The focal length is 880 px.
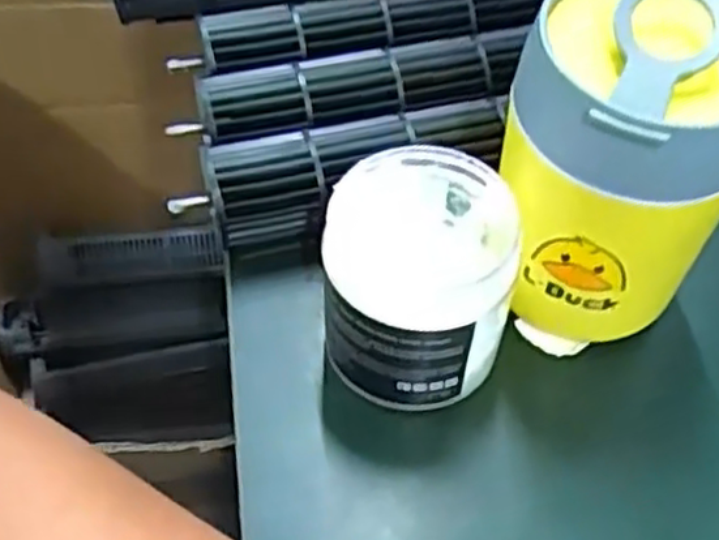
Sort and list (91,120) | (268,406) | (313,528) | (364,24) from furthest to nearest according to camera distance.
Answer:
1. (91,120)
2. (364,24)
3. (268,406)
4. (313,528)

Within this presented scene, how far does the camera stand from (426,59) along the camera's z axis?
0.450 metres

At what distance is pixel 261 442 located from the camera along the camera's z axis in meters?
0.363

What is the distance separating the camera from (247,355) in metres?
0.388

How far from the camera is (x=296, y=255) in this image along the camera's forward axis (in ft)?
1.382

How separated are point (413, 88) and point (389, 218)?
110 mm

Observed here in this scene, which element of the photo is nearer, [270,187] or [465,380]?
[465,380]

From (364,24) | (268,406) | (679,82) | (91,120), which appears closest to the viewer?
(679,82)

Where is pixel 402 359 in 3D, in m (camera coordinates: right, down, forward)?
(0.016, 0.034, 0.330)

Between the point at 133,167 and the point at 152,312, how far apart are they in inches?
7.21

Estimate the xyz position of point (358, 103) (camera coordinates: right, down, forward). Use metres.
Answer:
(0.000, -0.077, 0.432)

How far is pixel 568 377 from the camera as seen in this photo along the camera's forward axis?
1.255 feet

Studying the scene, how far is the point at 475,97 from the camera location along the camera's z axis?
43.6 centimetres

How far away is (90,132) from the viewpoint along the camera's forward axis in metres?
1.085

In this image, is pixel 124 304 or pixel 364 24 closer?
pixel 364 24

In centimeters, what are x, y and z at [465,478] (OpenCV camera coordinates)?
(4.4, 8.7, 36.1)

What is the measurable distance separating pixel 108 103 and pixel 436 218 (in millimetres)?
767

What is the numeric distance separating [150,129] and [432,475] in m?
0.811

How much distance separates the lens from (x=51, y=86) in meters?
1.027

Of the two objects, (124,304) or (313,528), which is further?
(124,304)

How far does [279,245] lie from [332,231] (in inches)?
3.29

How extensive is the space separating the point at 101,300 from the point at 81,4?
1.274 feet

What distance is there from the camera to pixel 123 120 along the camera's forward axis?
107.0cm
